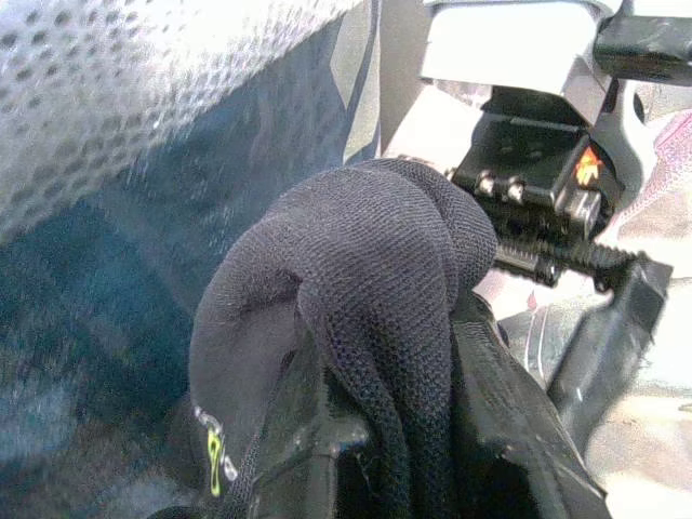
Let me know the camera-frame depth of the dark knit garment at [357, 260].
2.5 in

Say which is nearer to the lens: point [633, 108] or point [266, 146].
point [633, 108]

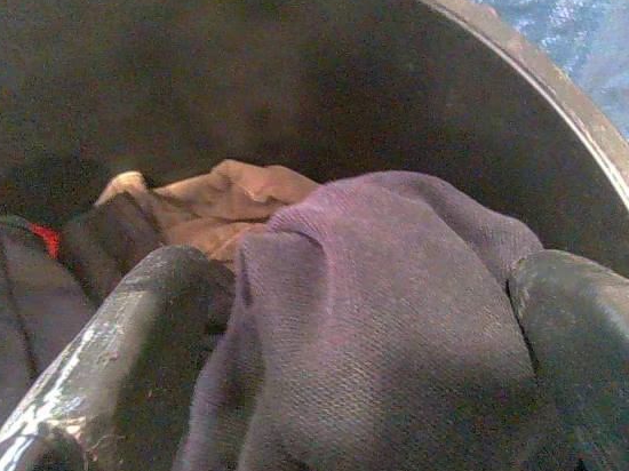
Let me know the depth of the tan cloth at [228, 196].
11.1 in

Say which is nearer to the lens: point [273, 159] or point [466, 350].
point [466, 350]

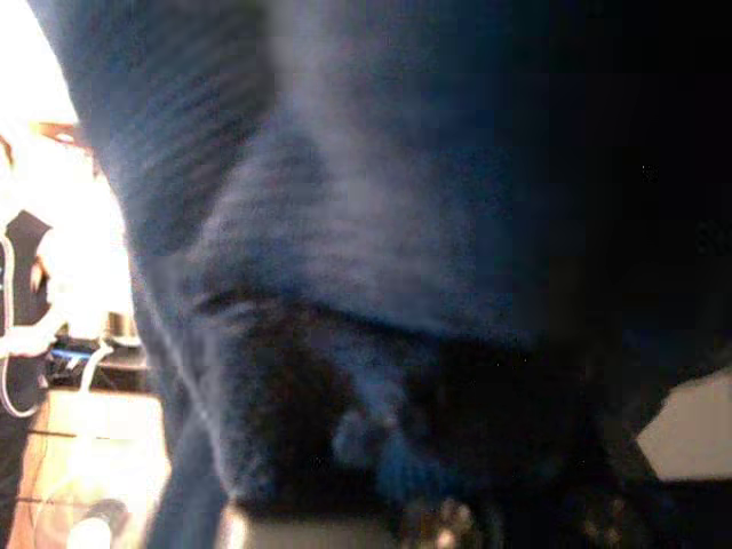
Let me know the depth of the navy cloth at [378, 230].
2.8 in

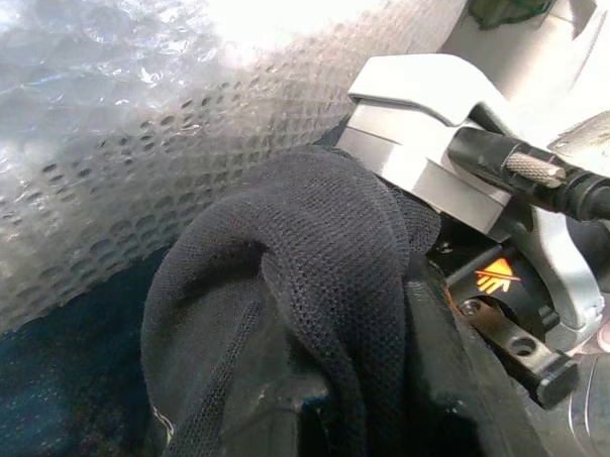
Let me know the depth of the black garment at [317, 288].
2.4 in

